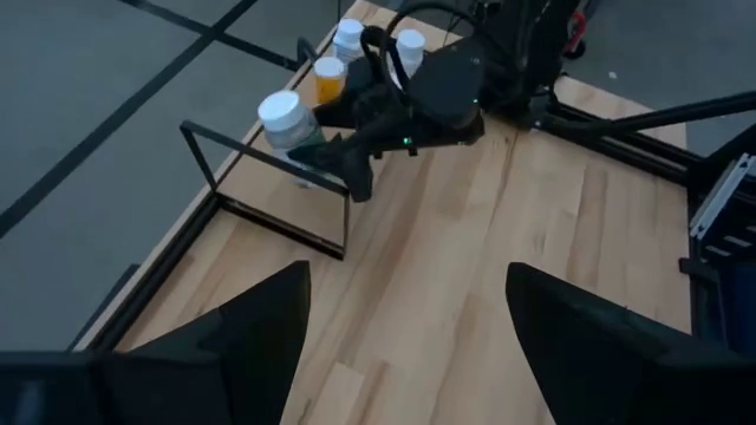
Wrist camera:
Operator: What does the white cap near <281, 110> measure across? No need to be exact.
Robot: 2 inches
